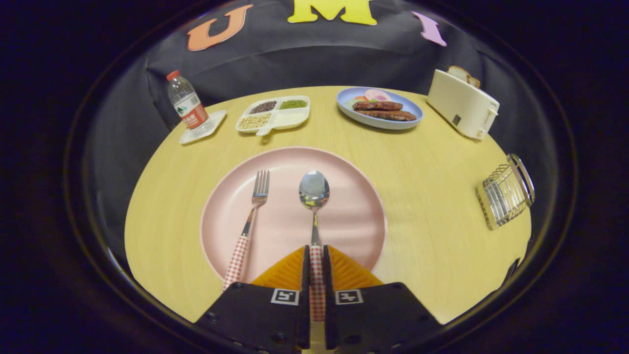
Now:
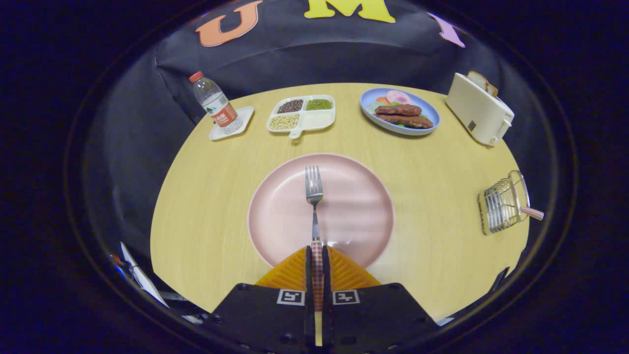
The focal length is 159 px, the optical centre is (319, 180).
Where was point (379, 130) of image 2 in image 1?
[357, 126]
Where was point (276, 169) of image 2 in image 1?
[239, 166]
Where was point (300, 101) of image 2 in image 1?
[274, 102]
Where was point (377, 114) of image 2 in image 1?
[355, 109]
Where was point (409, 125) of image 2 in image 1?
[390, 118]
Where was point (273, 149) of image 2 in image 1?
[241, 149]
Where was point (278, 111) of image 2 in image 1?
[250, 112]
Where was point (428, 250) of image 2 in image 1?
[431, 253]
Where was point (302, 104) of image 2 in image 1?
[276, 105]
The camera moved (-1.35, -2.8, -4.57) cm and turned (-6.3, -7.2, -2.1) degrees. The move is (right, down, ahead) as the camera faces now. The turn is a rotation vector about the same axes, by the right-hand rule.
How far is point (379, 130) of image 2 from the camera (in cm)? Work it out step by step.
Same point in image 1: (357, 126)
Lens distortion: too large to triangulate
Depth ≈ 31.7 cm
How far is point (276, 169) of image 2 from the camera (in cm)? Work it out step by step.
Same point in image 1: (239, 166)
Lens distortion: too large to triangulate
Depth ≈ 25.3 cm
